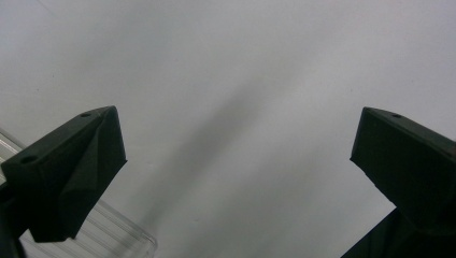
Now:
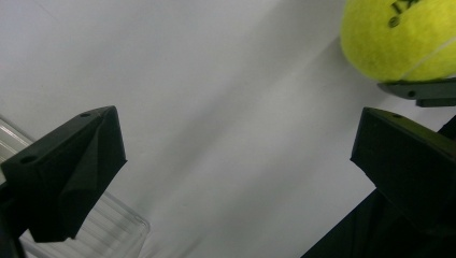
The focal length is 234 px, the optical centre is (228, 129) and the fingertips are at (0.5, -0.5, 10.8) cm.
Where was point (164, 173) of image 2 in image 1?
[172, 185]
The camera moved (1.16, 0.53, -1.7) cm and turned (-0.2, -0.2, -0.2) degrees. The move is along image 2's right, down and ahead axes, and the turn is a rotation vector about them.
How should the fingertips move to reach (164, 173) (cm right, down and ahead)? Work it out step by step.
Same point in image 1: (172, 185)
Lens distortion: small
Corrected for the turn = (172, 185) rotated by (0.2, 0.2, 0.2) degrees = (173, 184)
Shift in y = 184 - 173 = 11 px
Pixels from centre = 184 - 129 = 55 px
Depth = (focal length × move down - pixels from centre × move ahead) / shift = (234 × 0.53 - 55 × (-1.7)) / 11 = (124.02 - (-93.5)) / 11 = 217.52 / 11 = 19.8 cm
Right of the camera = (x - centre x) × depth / focal length = (164 - 228) × 19.8 / 234 = -5.4 cm
Down from the camera = (y - centre y) × depth / focal length = (173 - 129) × 19.8 / 234 = 3.7 cm
From the fingertips = (right, down, depth) - fingertips = (-5.4, 3.7, 19.8) - (0.5, -0.5, 10.8) = (-5.9, 4.2, 9.0) cm
Would closing now pinch that exact spot? no
